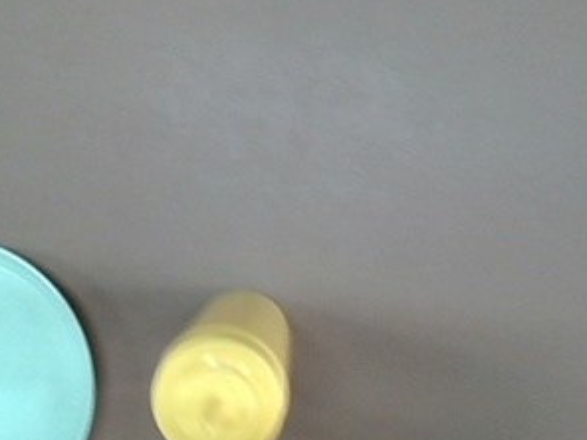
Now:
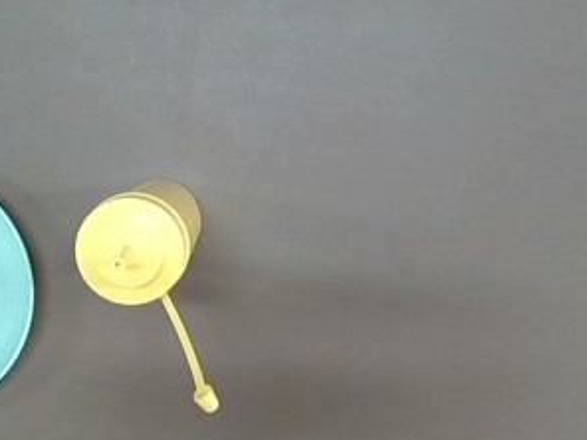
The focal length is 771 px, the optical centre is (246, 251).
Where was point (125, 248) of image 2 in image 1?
[213, 402]
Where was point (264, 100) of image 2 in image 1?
[376, 213]
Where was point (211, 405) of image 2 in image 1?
out of view
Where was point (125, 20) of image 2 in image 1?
[229, 110]
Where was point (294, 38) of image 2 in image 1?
[417, 147]
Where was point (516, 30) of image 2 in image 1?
out of view
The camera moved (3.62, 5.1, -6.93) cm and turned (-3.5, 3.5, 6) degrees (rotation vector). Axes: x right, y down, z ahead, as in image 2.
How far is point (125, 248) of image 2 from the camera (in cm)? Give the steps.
Same point in image 1: (213, 402)
Lens distortion: small
Without the rotation = (213, 402) rotated by (3.5, -3.5, -6) degrees = (180, 359)
Parallax in y = 359 - 248 = 111 px
Pixels from centre = 359 - 251 = 108 px
Depth = (focal length × move down - pixels from centre × move ahead) / parallax = (771 × 5.1 - 108 × (-6.93)) / 111 = (3932.1 - (-748.44)) / 111 = 4680.54 / 111 = 42.2 cm
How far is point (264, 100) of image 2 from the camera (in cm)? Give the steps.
Same point in image 1: (376, 213)
Lens distortion: small
Without the rotation = (376, 213) rotated by (3.5, -3.5, -6) degrees = (322, 155)
Parallax in x = 322 - 264 = 58 px
Pixels from centre = 322 - 246 = 76 px
Depth = (focal length × move right - pixels from centre × move ahead) / parallax = (771 × 3.62 - 76 × (-6.93)) / 58 = (2791.02 - (-526.68)) / 58 = 3317.7 / 58 = 57.2 cm
